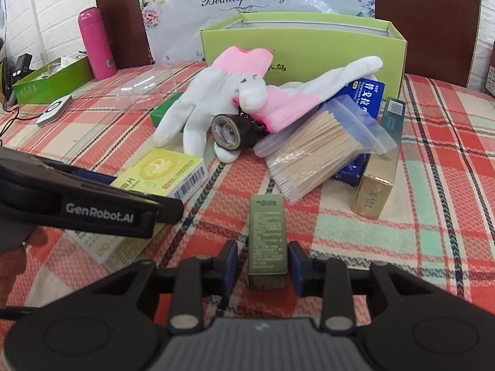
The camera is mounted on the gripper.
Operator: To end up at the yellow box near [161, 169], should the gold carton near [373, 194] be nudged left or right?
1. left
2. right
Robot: 1
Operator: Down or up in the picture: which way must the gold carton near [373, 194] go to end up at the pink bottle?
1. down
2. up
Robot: 2
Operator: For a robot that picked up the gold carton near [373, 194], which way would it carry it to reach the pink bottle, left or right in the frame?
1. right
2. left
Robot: 2
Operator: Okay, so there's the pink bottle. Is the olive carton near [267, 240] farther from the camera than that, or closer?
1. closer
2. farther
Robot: 1
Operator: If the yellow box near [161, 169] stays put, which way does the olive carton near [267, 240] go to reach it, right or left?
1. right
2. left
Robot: 2
